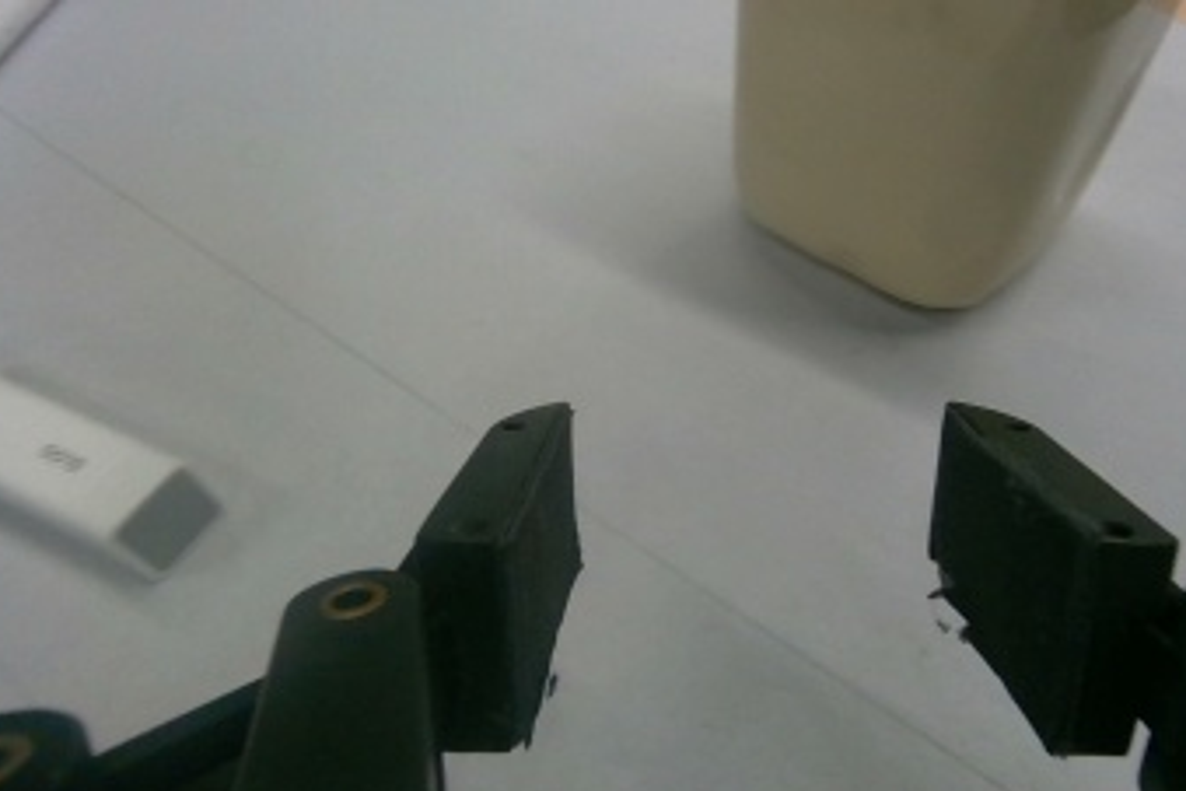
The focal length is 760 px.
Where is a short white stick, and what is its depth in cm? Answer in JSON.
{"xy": [71, 474], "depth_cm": 14.6}
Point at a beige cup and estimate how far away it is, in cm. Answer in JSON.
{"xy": [928, 124], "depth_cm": 15.6}
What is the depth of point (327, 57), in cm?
28.1
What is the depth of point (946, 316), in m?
0.198
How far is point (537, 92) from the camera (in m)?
0.264
